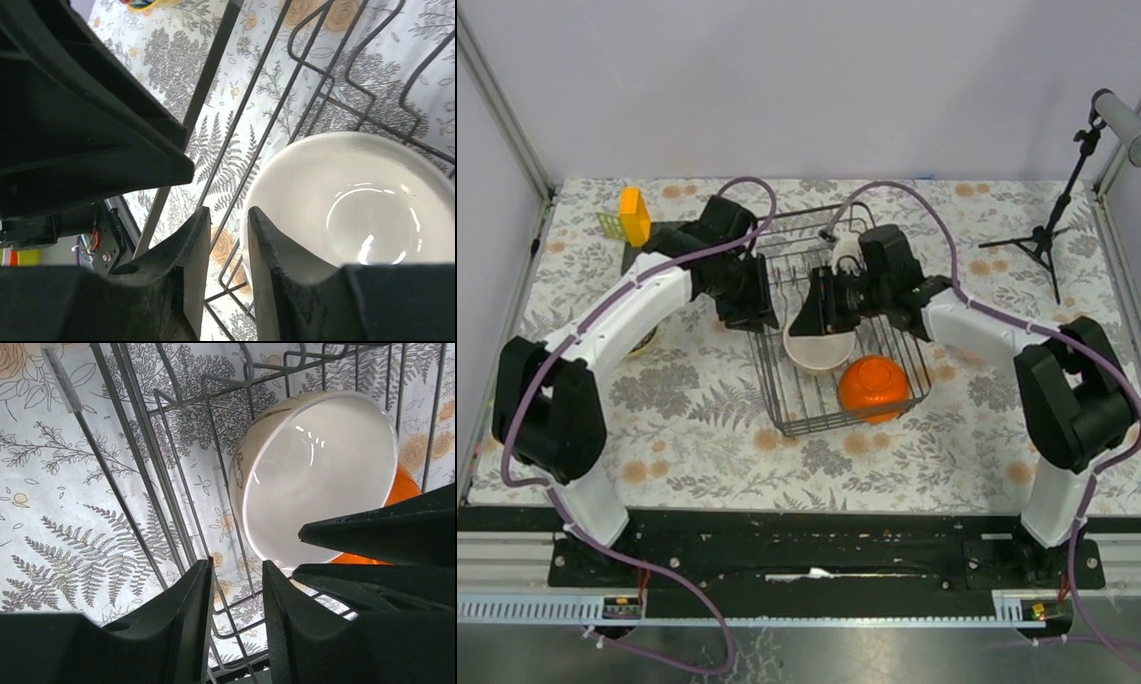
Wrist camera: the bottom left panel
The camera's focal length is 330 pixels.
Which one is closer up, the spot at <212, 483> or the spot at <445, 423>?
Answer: The spot at <212, 483>.
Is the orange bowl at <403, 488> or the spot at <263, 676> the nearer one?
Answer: The nearer one is the orange bowl at <403, 488>.
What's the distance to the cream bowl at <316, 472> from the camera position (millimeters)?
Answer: I'd estimate 262 mm.
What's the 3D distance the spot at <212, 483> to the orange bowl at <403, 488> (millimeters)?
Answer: Approximately 159 mm.
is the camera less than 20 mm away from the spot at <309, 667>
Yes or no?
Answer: no
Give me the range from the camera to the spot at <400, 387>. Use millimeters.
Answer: Close to 293 mm.
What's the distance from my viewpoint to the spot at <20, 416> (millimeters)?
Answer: 204 mm from the camera.
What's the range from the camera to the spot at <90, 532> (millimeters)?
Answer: Depth: 253 mm.
